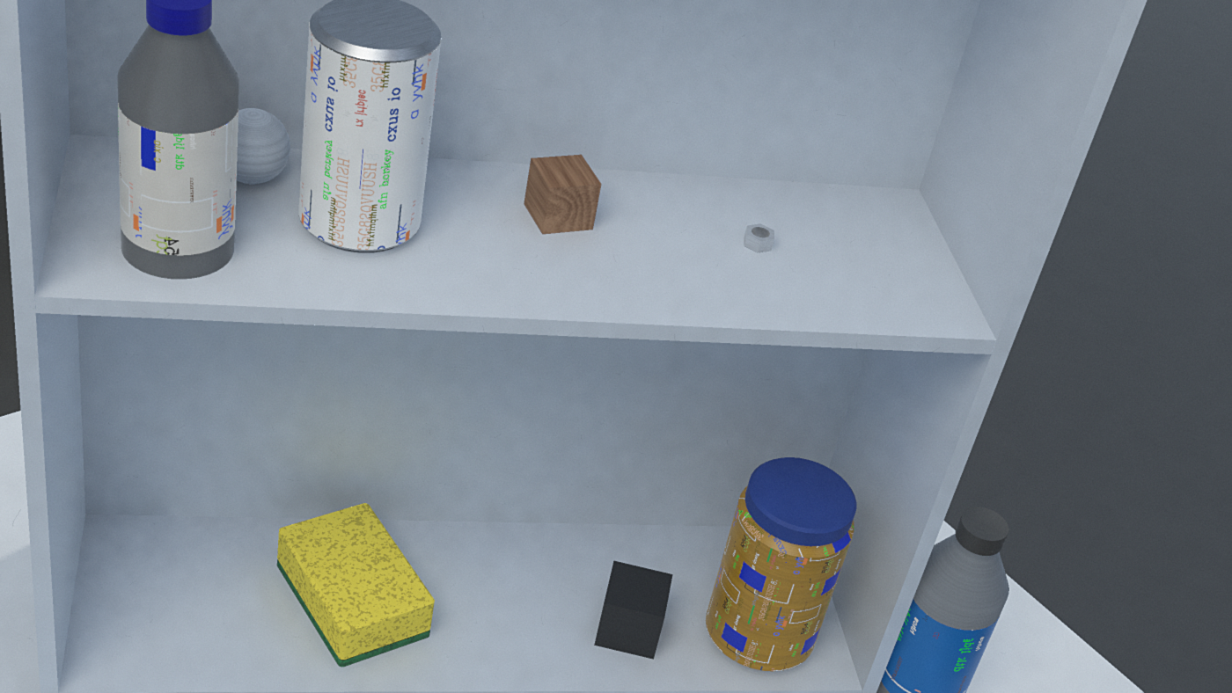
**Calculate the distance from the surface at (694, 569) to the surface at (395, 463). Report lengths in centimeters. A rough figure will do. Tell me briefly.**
Best guess: 22cm.

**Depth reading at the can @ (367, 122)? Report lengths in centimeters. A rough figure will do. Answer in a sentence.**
It's roughly 83cm from the lens.

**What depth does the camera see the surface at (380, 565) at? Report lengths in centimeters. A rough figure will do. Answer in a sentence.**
It's roughly 107cm from the lens.

